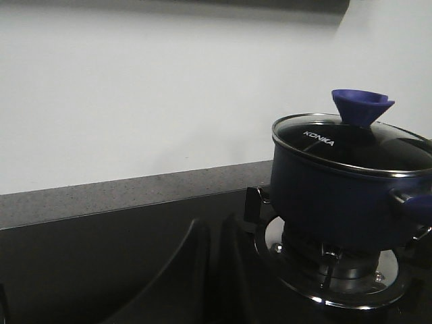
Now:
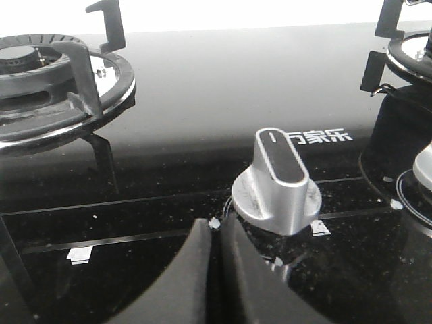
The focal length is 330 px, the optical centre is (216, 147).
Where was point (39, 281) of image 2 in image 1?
out of view
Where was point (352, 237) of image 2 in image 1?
out of view
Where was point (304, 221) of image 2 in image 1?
out of view
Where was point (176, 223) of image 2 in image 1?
out of view
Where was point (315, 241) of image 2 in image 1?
out of view
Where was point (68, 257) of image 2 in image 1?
out of view
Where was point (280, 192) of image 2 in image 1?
out of view
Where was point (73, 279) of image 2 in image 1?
out of view
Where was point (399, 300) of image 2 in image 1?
out of view
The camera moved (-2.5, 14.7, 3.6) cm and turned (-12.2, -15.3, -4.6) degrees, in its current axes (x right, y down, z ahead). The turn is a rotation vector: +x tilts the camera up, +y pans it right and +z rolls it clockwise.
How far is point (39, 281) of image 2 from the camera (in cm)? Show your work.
In image 1: out of view, so can't triangulate
Depth ≈ 14.0 cm
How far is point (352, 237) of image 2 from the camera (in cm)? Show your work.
In image 1: out of view, so can't triangulate
Depth ≈ 15.9 cm
